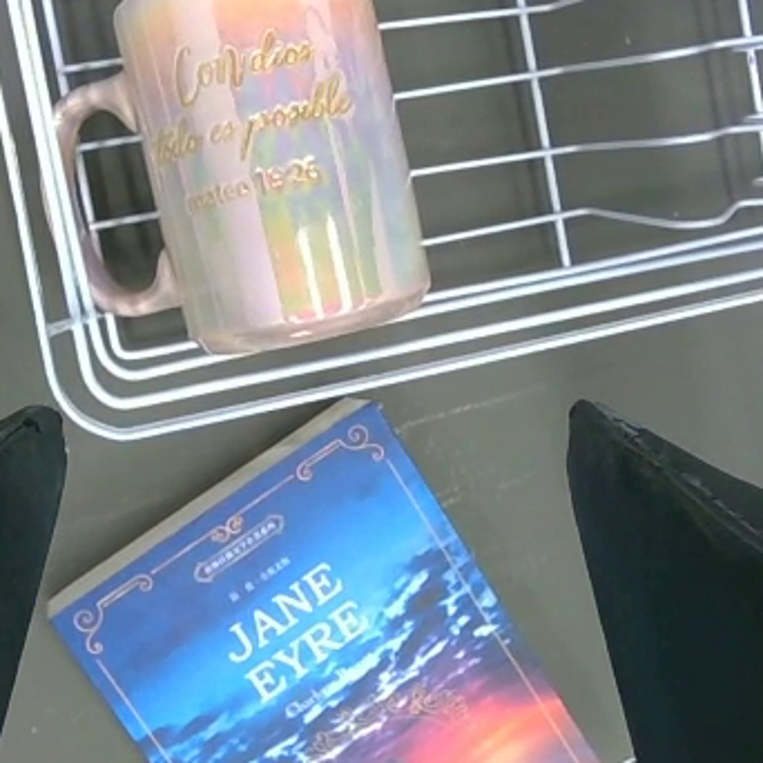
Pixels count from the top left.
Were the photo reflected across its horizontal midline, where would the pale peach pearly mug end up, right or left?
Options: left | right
left
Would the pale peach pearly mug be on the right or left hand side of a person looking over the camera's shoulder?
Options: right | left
left
